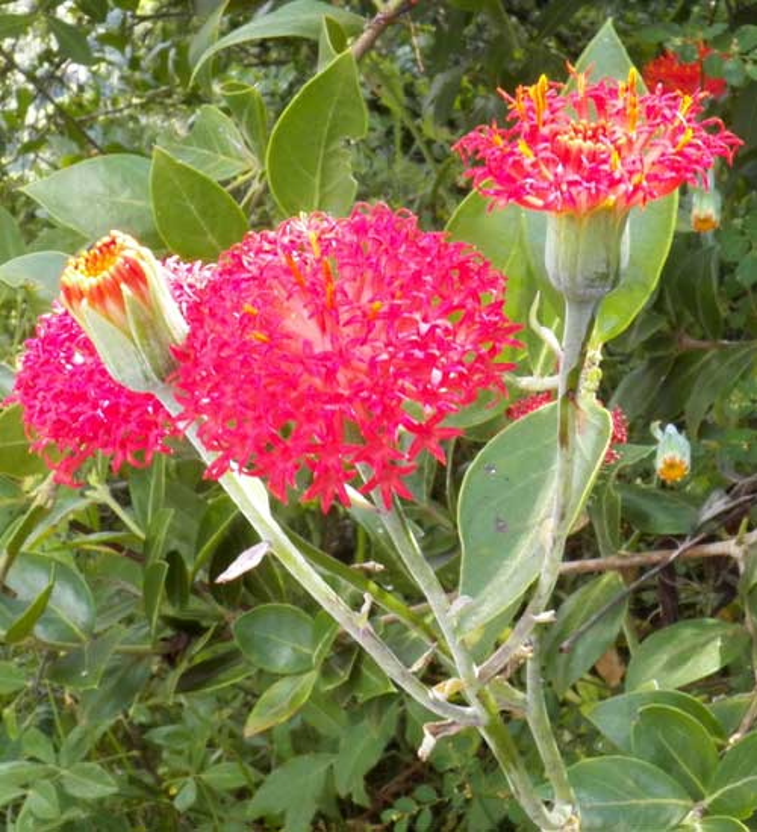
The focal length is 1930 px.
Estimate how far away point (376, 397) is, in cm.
29.4
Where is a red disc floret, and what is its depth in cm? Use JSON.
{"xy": [339, 353], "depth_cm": 29.5}
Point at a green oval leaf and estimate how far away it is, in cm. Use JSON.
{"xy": [518, 507], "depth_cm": 32.4}
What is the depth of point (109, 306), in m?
0.294
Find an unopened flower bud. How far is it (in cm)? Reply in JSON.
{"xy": [124, 309], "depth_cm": 29.5}
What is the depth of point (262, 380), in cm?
29.6
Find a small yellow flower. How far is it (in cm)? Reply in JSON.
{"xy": [671, 454], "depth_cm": 46.8}
